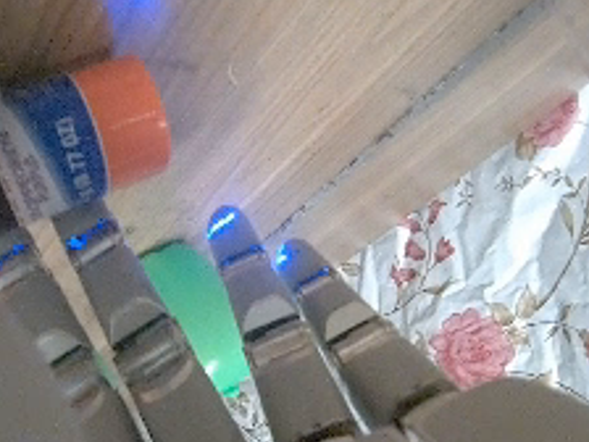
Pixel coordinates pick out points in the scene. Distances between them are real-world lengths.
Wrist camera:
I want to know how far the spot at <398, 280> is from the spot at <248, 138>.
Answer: 427 mm
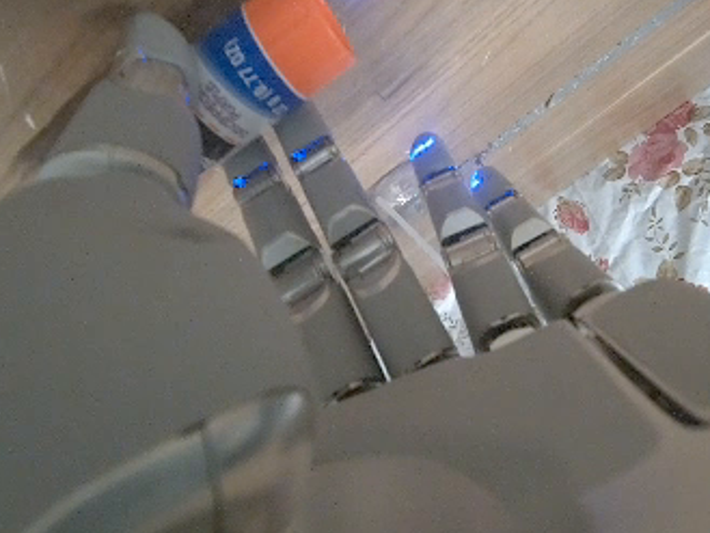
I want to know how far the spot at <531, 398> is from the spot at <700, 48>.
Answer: 429 mm
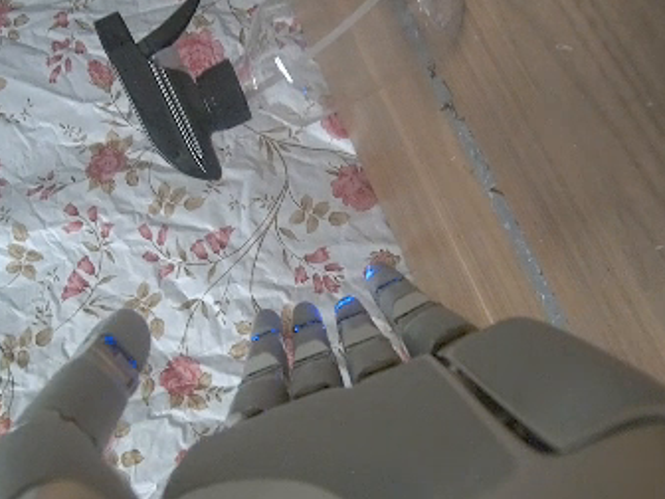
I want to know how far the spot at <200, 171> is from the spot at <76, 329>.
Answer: 371 mm
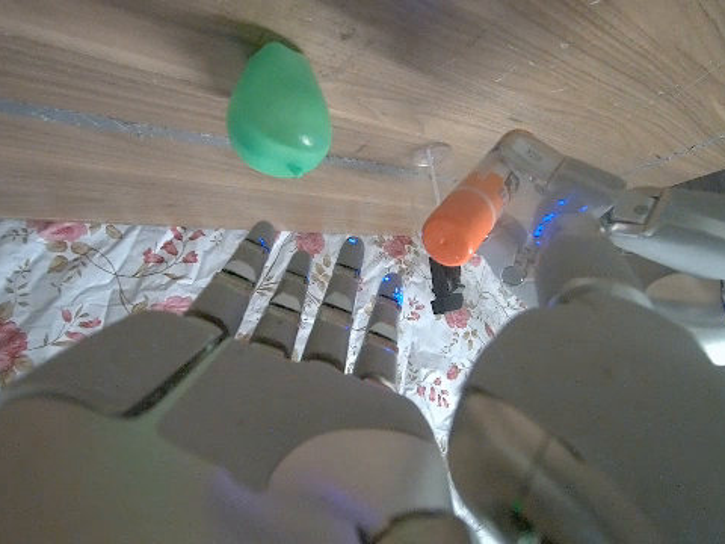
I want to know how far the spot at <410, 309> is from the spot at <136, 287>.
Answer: 496 mm
